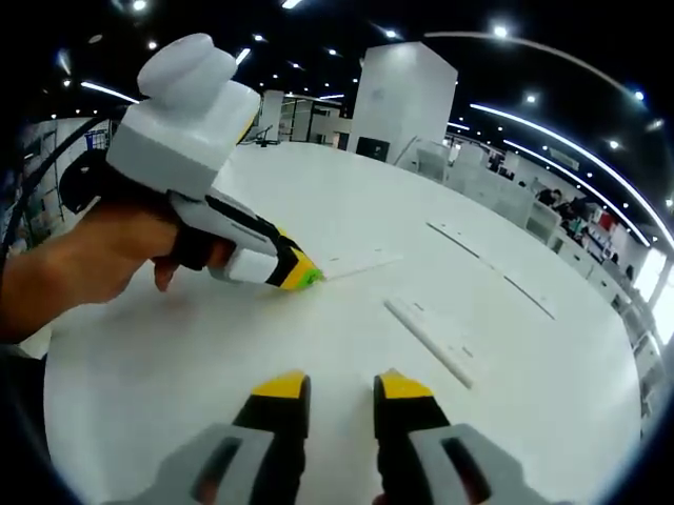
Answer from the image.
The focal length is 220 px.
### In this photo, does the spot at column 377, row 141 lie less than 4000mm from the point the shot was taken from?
Yes.

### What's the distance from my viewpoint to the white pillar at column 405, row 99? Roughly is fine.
2032mm.

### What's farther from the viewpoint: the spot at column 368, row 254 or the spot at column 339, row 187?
The spot at column 339, row 187.

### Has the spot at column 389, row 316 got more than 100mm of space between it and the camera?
Yes.

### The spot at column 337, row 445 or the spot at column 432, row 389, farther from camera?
The spot at column 432, row 389.

